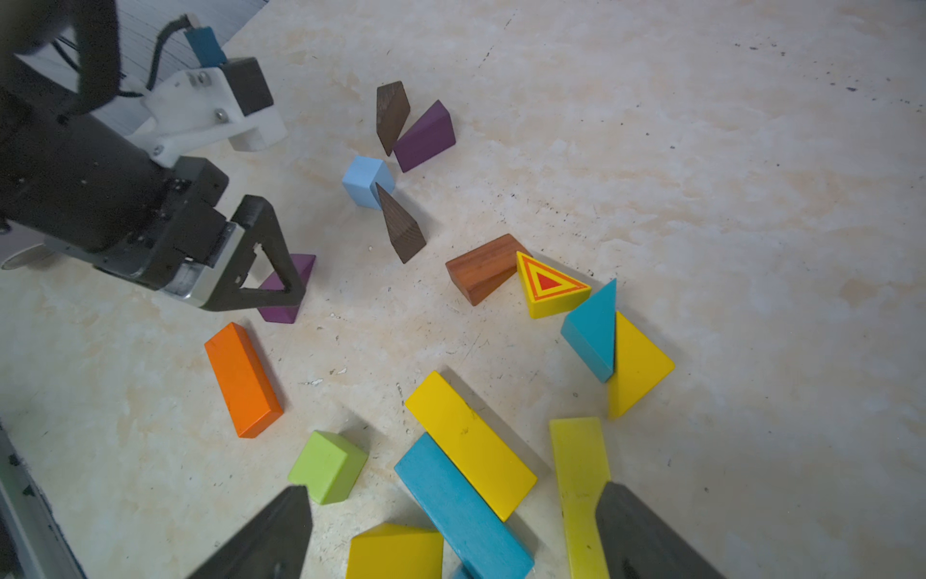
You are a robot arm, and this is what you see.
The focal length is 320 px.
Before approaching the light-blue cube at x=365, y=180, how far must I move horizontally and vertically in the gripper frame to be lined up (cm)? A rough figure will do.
left: 8 cm, then up: 6 cm

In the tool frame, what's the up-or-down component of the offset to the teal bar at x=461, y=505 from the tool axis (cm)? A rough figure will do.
down: 9 cm

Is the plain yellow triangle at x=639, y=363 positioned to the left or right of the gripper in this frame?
right

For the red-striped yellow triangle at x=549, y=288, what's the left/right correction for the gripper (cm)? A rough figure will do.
right: 6 cm

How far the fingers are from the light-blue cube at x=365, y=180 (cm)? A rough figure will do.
25 cm

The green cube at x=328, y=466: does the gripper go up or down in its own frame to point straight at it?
down

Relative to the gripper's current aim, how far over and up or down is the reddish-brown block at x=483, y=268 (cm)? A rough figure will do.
right: 2 cm, then up: 1 cm

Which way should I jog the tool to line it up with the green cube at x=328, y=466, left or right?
left

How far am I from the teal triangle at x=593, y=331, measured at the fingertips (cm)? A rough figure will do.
13 cm

